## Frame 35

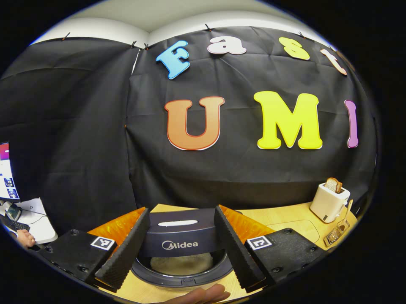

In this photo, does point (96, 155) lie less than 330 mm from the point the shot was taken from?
no
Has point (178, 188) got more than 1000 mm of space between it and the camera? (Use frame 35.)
no
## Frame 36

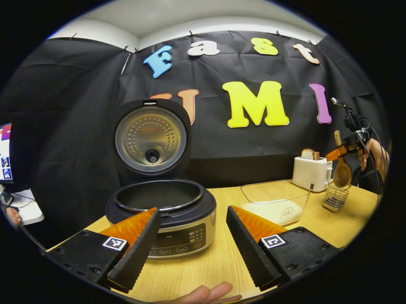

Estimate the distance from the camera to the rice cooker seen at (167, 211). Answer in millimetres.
~171 mm
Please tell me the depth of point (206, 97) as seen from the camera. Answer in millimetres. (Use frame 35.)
~580 mm
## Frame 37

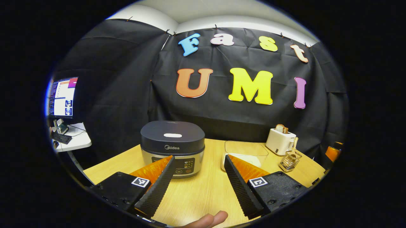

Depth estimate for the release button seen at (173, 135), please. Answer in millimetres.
~256 mm
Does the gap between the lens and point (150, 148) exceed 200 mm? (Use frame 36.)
yes
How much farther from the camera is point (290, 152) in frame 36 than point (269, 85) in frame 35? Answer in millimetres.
105 mm
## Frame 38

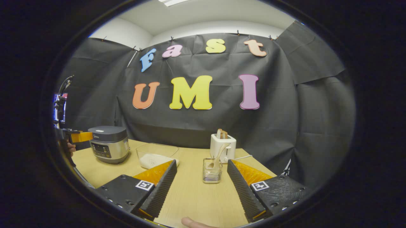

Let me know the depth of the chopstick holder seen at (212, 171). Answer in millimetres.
~356 mm
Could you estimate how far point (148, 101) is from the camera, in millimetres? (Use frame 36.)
~270 mm
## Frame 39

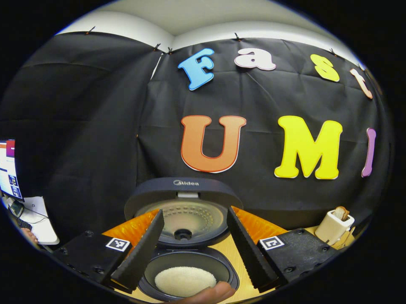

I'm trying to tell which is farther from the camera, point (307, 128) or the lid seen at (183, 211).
point (307, 128)
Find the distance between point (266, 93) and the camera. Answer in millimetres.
~479 mm
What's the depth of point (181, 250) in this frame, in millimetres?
~221 mm
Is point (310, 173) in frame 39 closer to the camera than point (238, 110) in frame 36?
yes
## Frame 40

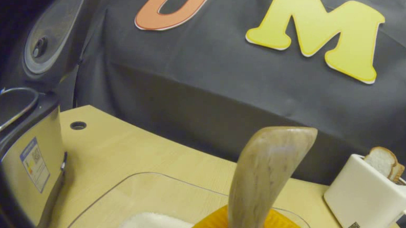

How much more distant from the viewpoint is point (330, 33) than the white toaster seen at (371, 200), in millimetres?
~146 mm
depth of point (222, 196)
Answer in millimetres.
~288 mm
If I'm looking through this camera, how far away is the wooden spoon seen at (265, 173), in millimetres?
~67 mm
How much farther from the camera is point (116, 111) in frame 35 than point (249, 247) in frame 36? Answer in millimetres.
552 mm
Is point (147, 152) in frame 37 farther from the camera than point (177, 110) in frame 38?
no
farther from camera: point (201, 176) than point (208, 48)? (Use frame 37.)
no
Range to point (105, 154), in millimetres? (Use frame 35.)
~579 mm
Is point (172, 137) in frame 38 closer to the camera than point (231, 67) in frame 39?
no
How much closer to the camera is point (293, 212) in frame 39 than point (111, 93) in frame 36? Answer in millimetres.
249 mm
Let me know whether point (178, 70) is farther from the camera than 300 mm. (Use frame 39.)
yes
